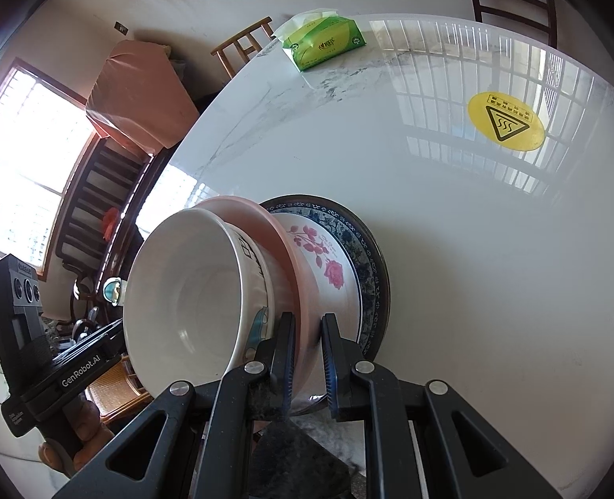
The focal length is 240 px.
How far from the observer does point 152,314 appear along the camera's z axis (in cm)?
14.7

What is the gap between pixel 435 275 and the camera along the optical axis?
0.565 feet

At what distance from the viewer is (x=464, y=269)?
0.162 meters

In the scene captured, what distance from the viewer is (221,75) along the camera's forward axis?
1.570 m

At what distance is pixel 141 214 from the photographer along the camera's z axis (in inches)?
18.78

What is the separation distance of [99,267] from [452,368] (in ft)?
8.661

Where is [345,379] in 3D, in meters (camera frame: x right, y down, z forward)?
(0.013, 0.043, 0.072)

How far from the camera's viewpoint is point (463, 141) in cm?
18.9

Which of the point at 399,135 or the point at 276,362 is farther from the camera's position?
the point at 399,135

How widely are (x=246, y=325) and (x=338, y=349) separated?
39mm

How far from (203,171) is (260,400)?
39.8cm

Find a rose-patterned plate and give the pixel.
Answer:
[326,258]

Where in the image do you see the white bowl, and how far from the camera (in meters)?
(188,290), 0.162 meters

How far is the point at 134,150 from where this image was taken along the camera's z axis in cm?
174.2

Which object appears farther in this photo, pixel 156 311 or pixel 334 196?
pixel 334 196

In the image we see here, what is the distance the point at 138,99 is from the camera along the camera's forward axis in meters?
1.288

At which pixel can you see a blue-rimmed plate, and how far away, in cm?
(366, 258), 16.9 cm

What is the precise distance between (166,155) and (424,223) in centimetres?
221.6

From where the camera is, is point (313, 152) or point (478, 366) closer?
point (478, 366)

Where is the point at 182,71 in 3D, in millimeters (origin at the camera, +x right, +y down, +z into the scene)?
(-1066, -1549, 1485)
